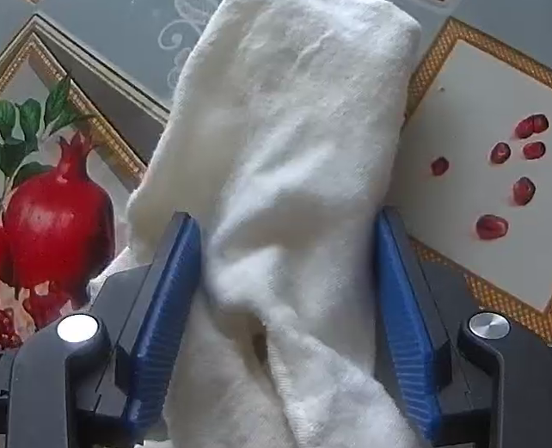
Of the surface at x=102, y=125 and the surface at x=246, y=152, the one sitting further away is the surface at x=102, y=125.
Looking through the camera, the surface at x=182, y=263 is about 10.4 cm away.
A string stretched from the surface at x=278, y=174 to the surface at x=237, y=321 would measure 3.3 cm.
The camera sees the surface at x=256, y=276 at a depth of 10.9 cm.
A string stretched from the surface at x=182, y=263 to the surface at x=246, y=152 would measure 3.3 cm.
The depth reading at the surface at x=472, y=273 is 12.2 cm.
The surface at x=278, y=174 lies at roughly 11.5 cm from the camera.
